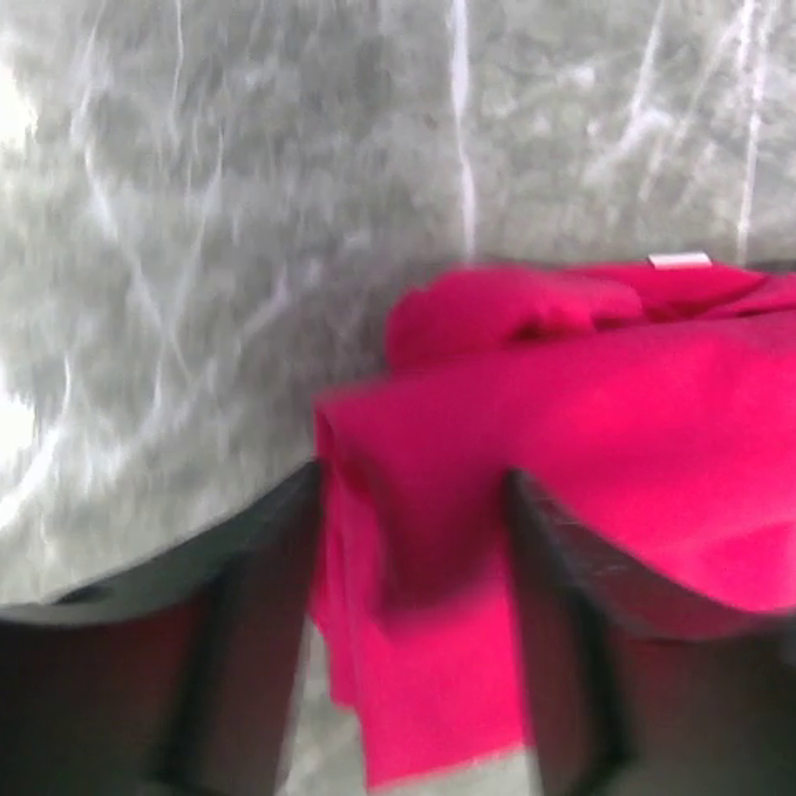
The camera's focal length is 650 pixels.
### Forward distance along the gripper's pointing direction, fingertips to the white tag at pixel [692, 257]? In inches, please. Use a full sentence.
The fingertips would draw level with the white tag at pixel [692, 257] after a forward move of 3.9 inches.

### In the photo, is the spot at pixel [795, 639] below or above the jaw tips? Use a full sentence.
In the photo, the spot at pixel [795, 639] is below the jaw tips.

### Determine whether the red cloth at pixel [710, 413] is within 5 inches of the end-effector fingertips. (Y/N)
Y

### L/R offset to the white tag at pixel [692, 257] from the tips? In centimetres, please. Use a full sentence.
The off-center distance of the white tag at pixel [692, 257] from the gripper centerline is 9.1 centimetres right.

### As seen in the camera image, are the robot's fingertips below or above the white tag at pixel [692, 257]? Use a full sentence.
In the camera image, the robot's fingertips are below the white tag at pixel [692, 257].

